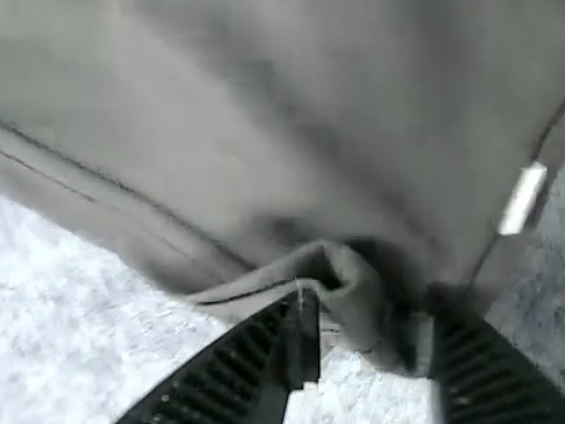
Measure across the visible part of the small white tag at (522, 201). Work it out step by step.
Physical span ≈ 1.9 cm
Edges: (505, 235), (541, 164)
Span in the image = √((541 − 505)² + (235 − 164)²) = 80 px
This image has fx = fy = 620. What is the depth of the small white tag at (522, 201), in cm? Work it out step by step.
Depth = focal length × physical span / span in the image = 620 × 1.9 / 80 = 14.7 cm
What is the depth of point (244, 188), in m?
0.157
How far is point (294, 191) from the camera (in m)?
0.153
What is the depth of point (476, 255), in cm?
15.1
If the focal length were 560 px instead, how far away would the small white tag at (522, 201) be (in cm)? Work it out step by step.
Depth = focal length × physical span / span in the image = 560 × 1.9 / 80 = 13.3 cm
